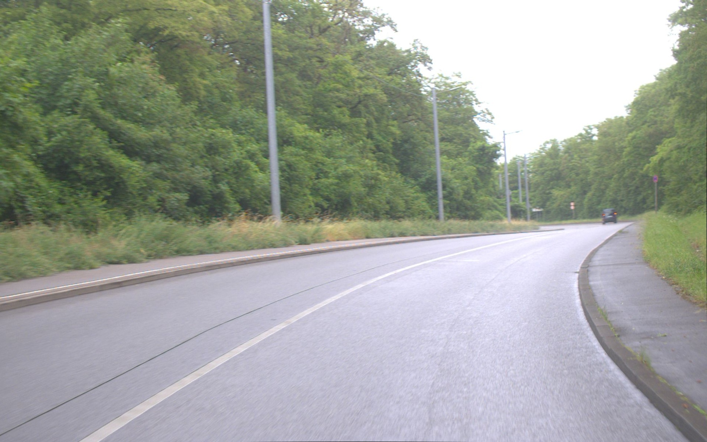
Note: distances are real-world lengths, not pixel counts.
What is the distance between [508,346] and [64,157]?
21200 millimetres

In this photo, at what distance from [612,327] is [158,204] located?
2175 cm

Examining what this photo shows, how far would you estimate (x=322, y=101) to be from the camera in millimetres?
73960

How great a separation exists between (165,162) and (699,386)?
26941mm

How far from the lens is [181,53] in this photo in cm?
4908

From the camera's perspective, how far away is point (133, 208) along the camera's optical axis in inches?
1301

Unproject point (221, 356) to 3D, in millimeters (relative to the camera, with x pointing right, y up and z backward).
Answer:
(-1265, -1354, -12287)

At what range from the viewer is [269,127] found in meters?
52.3

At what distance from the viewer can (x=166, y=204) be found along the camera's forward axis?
112ft

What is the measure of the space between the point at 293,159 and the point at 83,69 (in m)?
14.8

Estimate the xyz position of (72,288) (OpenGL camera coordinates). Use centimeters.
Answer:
(-433, -112, -1962)

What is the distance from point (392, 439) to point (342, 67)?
2630 inches

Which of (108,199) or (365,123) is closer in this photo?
(108,199)

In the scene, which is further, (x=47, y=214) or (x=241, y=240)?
(x=241, y=240)

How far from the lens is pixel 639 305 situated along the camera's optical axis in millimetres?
16672

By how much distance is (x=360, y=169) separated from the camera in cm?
6293

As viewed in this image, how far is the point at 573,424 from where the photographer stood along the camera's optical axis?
8737 millimetres

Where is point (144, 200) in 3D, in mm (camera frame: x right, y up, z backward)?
(-5466, 433, -33369)

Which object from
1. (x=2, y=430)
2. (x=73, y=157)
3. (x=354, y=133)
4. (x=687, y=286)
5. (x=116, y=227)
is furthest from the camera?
(x=354, y=133)

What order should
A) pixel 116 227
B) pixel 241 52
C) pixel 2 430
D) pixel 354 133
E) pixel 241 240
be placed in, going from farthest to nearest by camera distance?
pixel 354 133, pixel 241 52, pixel 241 240, pixel 116 227, pixel 2 430

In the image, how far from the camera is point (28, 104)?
27164 mm

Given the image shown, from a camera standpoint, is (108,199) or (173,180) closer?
(108,199)

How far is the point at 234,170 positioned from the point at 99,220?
1561cm
